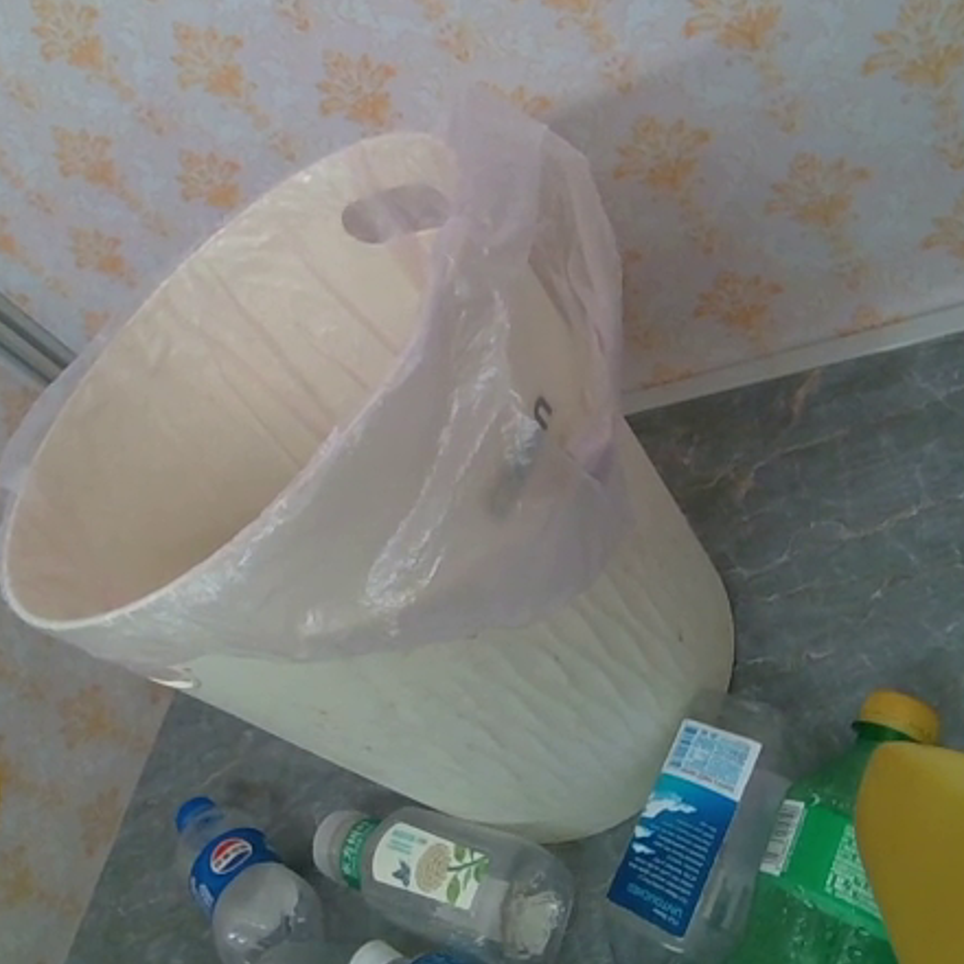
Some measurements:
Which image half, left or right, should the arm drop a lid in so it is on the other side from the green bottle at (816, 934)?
Left.

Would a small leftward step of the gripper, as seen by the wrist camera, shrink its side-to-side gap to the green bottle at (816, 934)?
No.

